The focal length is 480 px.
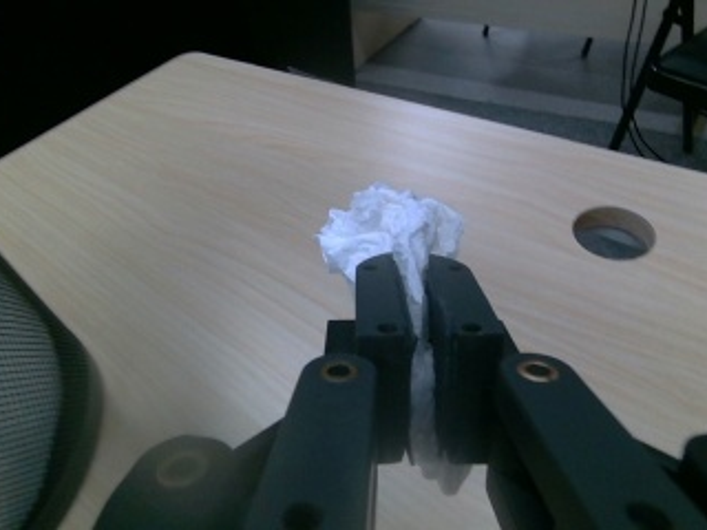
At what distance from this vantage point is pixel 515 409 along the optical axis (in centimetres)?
6.4

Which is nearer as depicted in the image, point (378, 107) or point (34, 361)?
point (34, 361)

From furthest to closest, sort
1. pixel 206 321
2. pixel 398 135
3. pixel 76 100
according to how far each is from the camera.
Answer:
pixel 76 100, pixel 398 135, pixel 206 321

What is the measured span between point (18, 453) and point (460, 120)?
38.5 centimetres

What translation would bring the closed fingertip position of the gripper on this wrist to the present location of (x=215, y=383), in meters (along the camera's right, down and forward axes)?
(-0.092, 0.062, 0.169)

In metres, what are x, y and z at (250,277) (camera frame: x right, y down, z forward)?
(-0.070, 0.008, 0.333)

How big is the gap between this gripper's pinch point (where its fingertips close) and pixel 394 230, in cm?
2.5

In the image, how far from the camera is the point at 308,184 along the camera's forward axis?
0.393m

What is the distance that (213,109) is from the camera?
504 mm

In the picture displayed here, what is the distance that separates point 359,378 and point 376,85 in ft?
6.285

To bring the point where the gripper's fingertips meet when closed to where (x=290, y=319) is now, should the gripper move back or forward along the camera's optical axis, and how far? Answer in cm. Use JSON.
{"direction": "forward", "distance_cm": 19.1}

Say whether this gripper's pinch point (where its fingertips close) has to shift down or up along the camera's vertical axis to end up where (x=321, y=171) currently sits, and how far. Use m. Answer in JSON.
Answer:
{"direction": "up", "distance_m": 0.085}

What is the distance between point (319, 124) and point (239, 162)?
0.083 metres

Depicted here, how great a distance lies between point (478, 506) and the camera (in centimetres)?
21.5

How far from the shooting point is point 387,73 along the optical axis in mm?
1894

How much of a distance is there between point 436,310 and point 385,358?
0.017 meters

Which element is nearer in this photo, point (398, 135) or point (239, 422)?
point (239, 422)

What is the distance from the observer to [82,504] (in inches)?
9.70

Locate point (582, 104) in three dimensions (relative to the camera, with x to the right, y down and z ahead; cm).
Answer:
(75.7, -53.0, 156.0)

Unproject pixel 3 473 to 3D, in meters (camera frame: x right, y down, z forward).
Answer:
(-0.156, 0.093, 0.217)

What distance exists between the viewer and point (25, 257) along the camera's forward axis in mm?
388

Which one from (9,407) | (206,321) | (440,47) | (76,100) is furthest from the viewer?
(440,47)

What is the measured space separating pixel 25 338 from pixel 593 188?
0.360 metres

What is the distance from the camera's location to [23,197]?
44.7 cm

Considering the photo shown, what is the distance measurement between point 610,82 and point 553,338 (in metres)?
1.695

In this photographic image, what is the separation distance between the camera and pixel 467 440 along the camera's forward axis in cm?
8.2

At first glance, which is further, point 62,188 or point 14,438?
point 62,188
